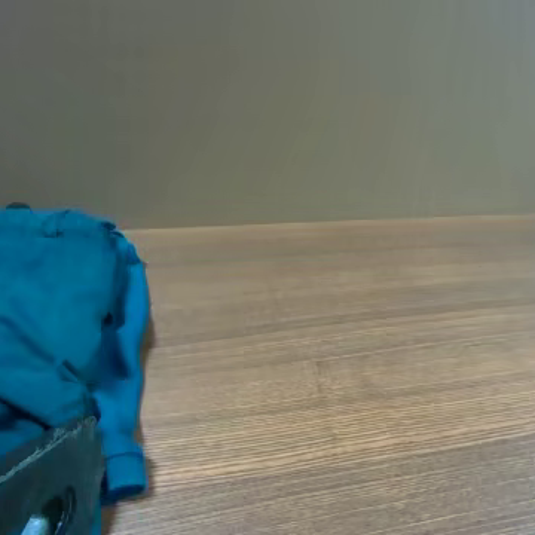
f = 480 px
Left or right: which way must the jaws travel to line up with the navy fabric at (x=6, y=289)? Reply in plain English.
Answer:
That's left.
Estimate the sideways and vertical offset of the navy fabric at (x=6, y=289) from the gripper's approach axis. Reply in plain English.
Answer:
Move 25.3 cm to the left and 10.2 cm down.
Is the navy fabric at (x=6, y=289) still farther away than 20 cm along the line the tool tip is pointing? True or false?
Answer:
True
